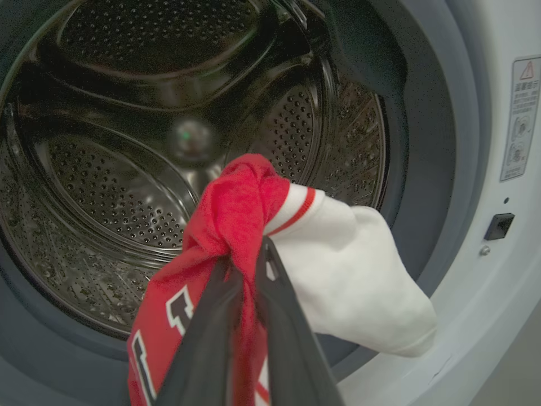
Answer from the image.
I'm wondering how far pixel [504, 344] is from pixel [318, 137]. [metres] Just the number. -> 0.377
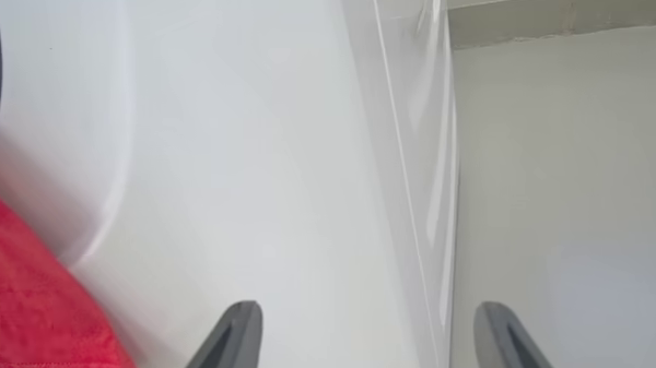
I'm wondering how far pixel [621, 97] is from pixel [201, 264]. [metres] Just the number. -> 0.645
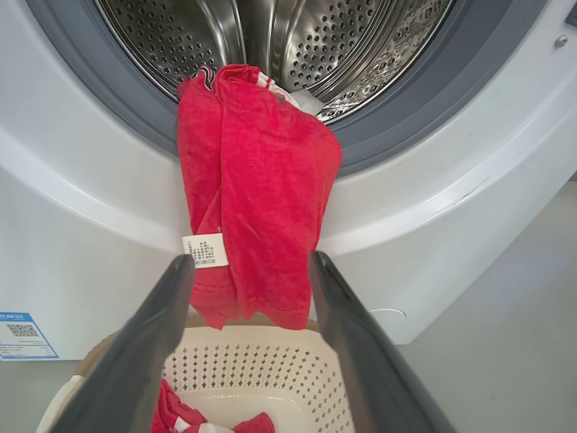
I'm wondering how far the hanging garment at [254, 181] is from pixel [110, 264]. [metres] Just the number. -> 0.157
